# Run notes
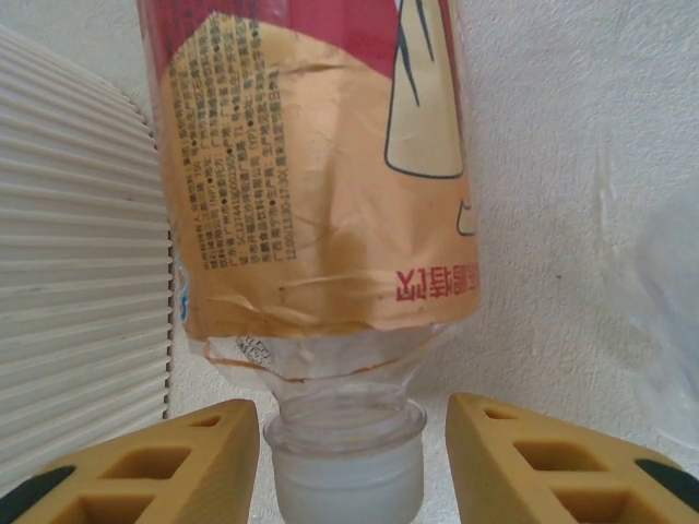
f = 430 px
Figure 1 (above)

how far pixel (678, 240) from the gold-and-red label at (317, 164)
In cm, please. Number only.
8.1
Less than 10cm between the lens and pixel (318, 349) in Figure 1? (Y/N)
Y.
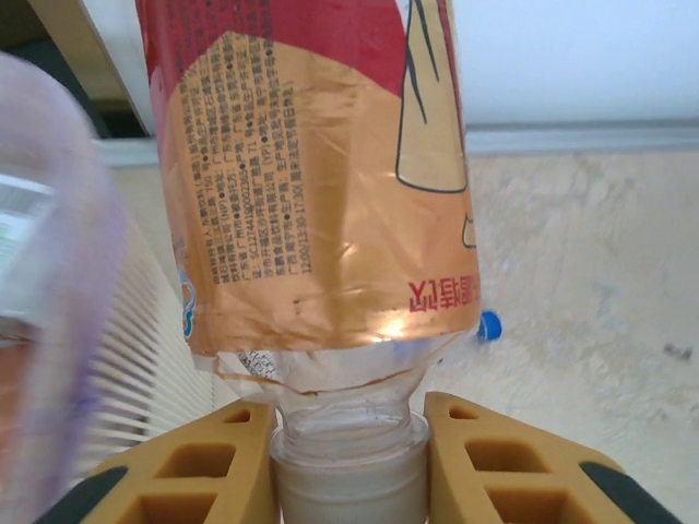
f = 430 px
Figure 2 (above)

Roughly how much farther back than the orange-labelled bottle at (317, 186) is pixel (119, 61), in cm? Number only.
43.5
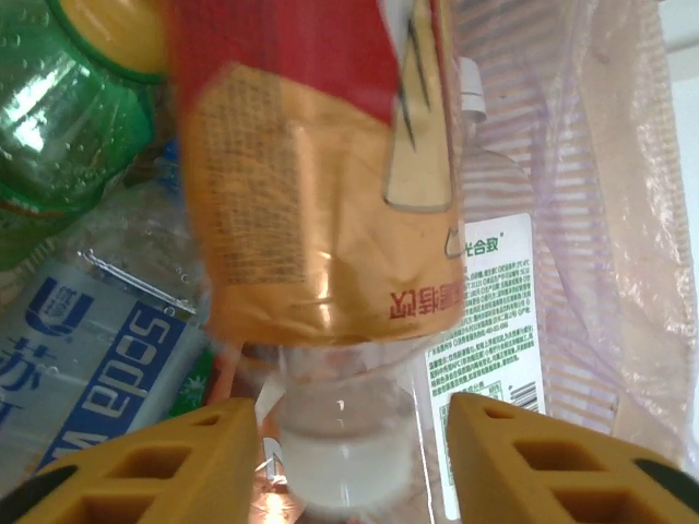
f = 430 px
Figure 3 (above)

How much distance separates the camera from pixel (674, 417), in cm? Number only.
14.7
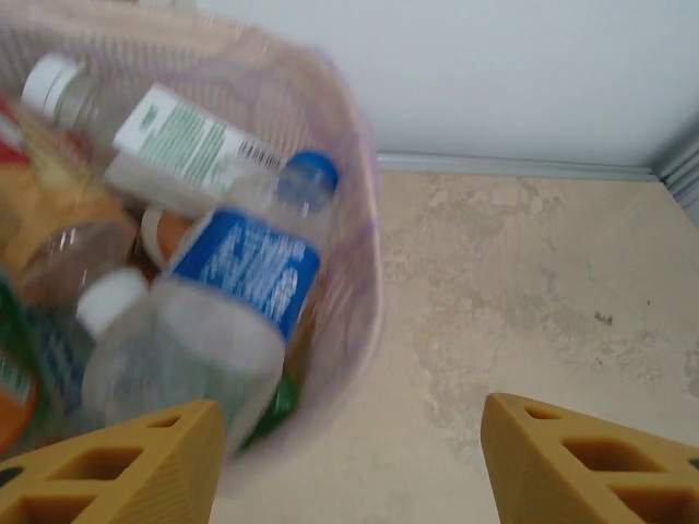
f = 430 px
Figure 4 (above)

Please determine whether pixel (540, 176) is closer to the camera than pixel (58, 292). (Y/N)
N.
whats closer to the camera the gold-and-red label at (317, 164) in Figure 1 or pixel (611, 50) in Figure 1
gold-and-red label at (317, 164) in Figure 1
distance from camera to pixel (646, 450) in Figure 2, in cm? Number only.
40.1
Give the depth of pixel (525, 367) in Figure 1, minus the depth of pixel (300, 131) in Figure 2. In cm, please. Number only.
3.8
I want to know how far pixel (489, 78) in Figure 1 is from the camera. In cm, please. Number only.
10.1
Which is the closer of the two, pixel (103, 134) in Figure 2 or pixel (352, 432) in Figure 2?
pixel (352, 432) in Figure 2
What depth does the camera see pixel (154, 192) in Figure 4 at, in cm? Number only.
24.9
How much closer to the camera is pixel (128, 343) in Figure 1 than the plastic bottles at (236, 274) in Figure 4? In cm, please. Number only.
4.2
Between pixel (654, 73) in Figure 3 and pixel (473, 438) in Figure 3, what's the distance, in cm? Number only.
10.5
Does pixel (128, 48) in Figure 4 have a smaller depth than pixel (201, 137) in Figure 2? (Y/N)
N.
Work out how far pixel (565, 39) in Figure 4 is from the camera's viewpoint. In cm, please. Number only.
62.4
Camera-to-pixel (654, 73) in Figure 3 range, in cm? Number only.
11.0
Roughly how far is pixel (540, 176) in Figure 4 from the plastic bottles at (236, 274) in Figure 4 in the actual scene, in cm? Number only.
71.7
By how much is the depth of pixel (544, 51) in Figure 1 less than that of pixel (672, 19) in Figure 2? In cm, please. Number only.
40.2
